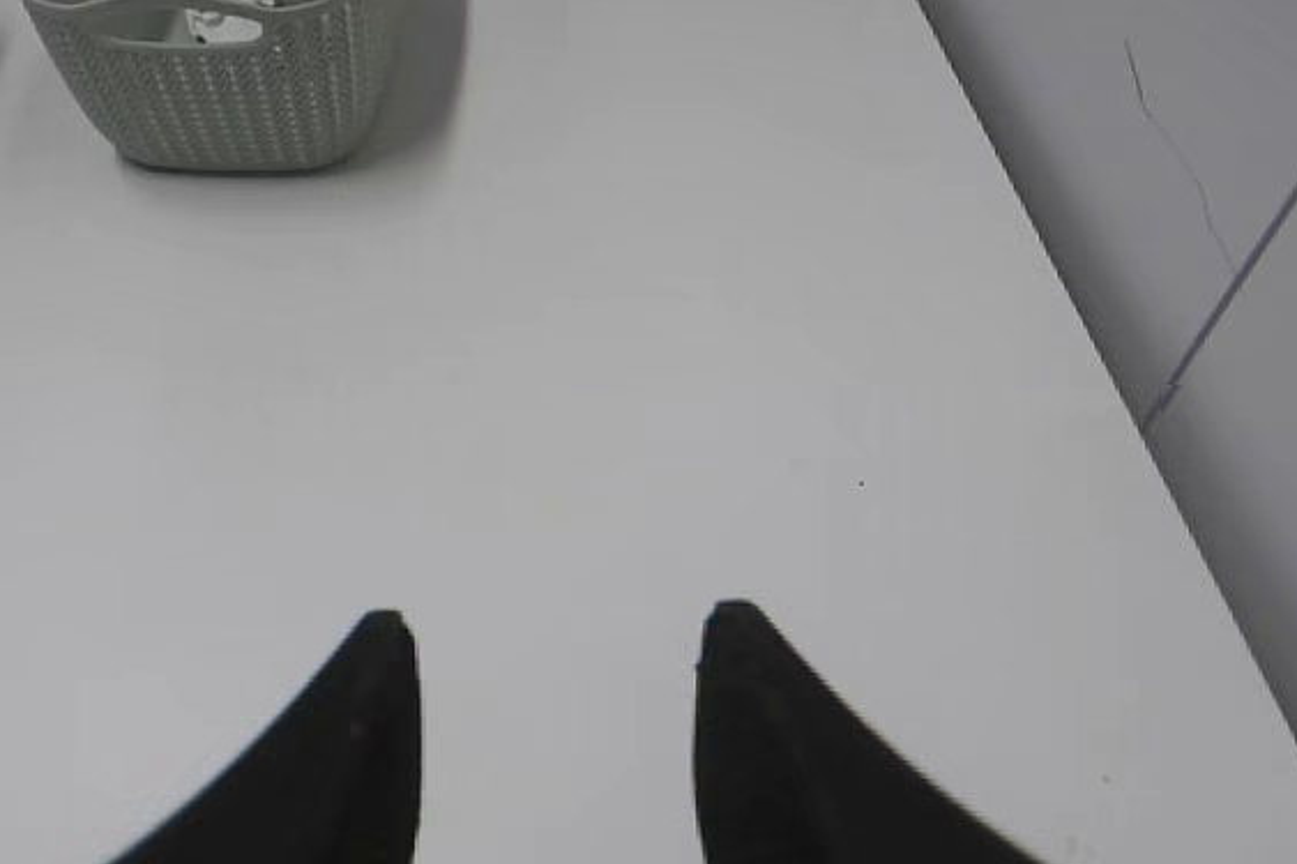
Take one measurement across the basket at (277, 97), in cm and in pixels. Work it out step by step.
Real span ≈ 14.1 cm
Opposite edges: (51, 56), (390, 56)
Span in pixels = 390 - 51 = 339 px
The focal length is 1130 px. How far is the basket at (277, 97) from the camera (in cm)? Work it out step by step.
Distance = focal length · real span / span in pixels = 1130 · 14.1 / 339 = 47.0 cm
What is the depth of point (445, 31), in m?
0.602
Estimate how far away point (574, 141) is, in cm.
54.6
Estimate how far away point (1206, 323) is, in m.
0.420
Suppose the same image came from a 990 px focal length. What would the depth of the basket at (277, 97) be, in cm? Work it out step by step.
Distance = focal length · real span / span in pixels = 990 · 14.1 / 339 = 41.2 cm
